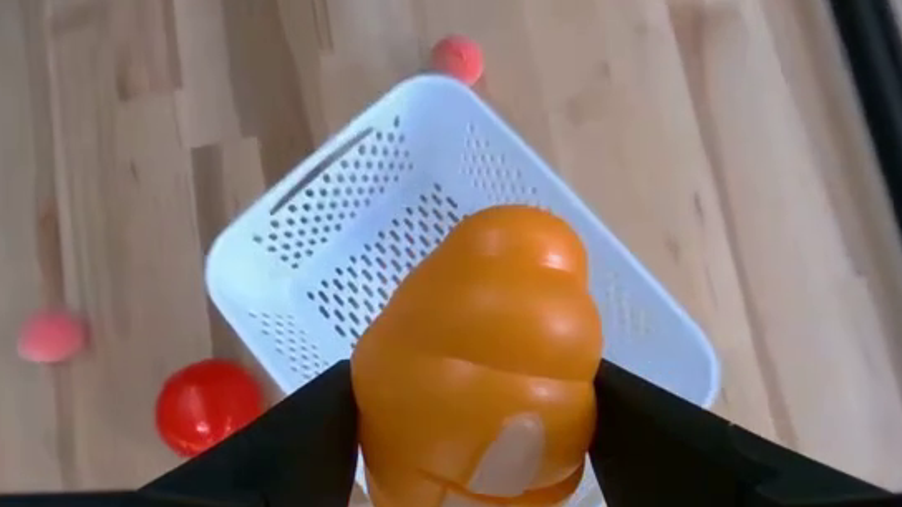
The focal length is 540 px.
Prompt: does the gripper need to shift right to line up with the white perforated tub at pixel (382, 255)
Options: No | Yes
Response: No

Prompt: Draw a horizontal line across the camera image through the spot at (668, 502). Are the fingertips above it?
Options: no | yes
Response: yes

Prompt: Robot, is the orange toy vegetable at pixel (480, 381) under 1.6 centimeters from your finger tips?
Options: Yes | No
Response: No

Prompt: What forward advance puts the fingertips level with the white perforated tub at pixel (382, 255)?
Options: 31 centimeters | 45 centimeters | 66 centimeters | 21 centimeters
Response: 21 centimeters

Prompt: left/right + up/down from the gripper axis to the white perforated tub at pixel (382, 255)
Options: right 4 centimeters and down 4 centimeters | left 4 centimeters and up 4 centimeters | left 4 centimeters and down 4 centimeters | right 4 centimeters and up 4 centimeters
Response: left 4 centimeters and down 4 centimeters

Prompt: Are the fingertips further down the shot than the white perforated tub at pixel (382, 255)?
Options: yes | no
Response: yes

